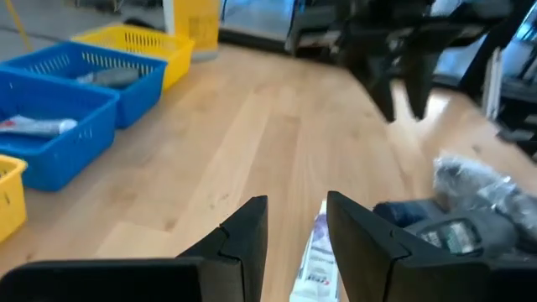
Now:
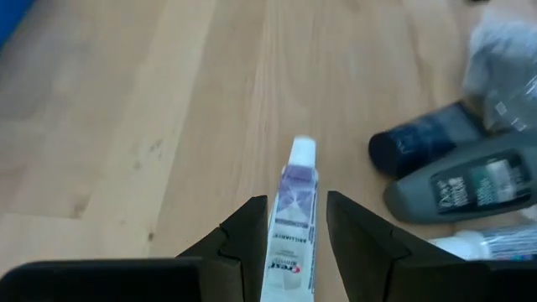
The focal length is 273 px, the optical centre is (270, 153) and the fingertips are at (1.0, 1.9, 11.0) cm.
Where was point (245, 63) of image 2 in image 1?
[285, 158]
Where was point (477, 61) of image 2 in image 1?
[440, 174]
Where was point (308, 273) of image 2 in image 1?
[334, 285]
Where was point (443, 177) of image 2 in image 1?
[424, 231]
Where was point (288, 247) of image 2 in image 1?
[320, 266]
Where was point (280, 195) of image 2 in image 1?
[315, 231]
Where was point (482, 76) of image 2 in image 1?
[444, 182]
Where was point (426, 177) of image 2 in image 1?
[413, 231]
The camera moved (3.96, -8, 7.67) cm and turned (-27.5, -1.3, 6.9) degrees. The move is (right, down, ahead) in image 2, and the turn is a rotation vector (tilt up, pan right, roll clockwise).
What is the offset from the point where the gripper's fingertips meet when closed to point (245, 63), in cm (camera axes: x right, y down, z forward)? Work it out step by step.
Match in image 1: (285, 158)
Lens distortion: small
With the camera's turn undone = (285, 158) rotated by (27.5, 1.3, -6.9) degrees = (285, 15)
Shift in y = 15 − 63 = -48 px
Pixels from centre = 15 − 153 = -138 px
Depth = (focal length × move down − pixels from centre × move ahead) / shift = (273 × (-8) − (-138) × 7.67) / (-48) = (-2184 − (-1058.46)) / (-48) = -1125.54 / (-48) = 23.4 cm
Right of the camera = (x − centre x) × depth / focal length = (245 − 270) × 23.4 / 273 = -2.1 cm
Down from the camera = (y − centre y) × depth / focal length = (63 − 153) × 23.4 / 273 = -7.7 cm
Offset = (right, down, depth) − fingertips = (-2.1, -7.7, 23.4) − (1.0, 1.9, 11.0) = (-3.1, -9.6, 12.4) cm
Between the fingers? no
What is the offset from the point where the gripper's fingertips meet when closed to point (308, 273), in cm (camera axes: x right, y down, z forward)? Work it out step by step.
Match in image 1: (334, 285)
Lens distortion: small
With the camera's turn undone = (334, 285) rotated by (27.5, 1.3, -6.9) degrees = (341, 138)
Shift in y = 138 − 273 = -135 px
Pixels from centre = 138 − 153 = -15 px
Depth = (focal length × move down − pixels from centre × move ahead) / shift = (273 × (-8) − (-15) × 7.67) / (-135) = (-2184 − (-115.05)) / (-135) = -2068.95 / (-135) = 15.3 cm
Right of the camera = (x − centre x) × depth / focal length = (308 − 270) × 15.3 / 273 = 2.1 cm
Down from the camera = (y − centre y) × depth / focal length = (273 − 153) × 15.3 / 273 = 6.7 cm
Offset = (right, down, depth) − fingertips = (2.1, 6.7, 15.3) − (1.0, 1.9, 11.0) = (1.1, 4.8, 4.3) cm
Between the fingers? no
